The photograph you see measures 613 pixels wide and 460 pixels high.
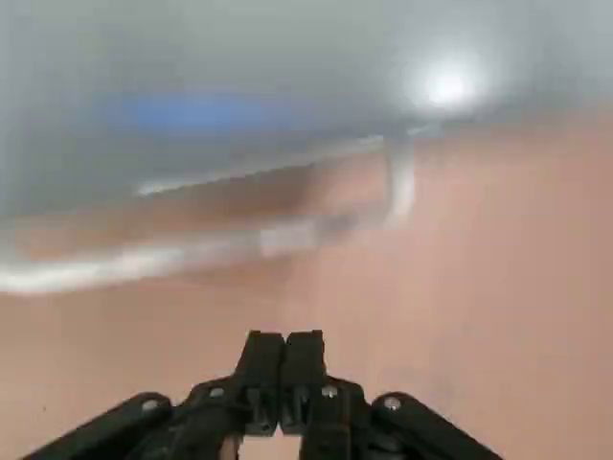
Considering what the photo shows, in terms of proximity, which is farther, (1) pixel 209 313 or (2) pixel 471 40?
(1) pixel 209 313

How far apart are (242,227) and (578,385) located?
0.40 meters

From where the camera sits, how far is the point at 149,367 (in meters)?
0.44

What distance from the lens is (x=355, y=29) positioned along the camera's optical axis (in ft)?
1.14

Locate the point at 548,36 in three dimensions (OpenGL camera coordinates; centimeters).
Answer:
(21.8, 18.0, -33.6)

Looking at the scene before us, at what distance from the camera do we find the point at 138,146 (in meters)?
0.39

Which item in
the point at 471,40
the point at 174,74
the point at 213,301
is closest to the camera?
the point at 471,40

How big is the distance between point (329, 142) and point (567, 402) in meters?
0.39

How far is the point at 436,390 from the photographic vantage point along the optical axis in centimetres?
41.6

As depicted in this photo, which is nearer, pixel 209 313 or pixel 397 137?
pixel 397 137

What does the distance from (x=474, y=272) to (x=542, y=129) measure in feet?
0.50

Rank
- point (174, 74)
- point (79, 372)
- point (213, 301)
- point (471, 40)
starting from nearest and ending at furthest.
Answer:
point (471, 40), point (174, 74), point (213, 301), point (79, 372)

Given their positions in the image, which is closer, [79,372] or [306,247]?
[306,247]

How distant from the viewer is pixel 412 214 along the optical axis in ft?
1.24

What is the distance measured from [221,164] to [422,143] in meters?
0.20

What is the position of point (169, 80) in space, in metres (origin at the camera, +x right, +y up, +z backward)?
(-0.142, 0.156, -0.374)

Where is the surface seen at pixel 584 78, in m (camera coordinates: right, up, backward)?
(0.255, 0.144, -0.340)

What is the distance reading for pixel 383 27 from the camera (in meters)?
0.35

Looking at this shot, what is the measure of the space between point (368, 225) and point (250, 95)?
178 millimetres

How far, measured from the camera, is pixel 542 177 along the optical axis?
360 millimetres

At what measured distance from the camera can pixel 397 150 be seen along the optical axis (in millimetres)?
367

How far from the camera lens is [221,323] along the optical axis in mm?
422

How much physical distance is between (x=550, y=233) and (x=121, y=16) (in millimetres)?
481
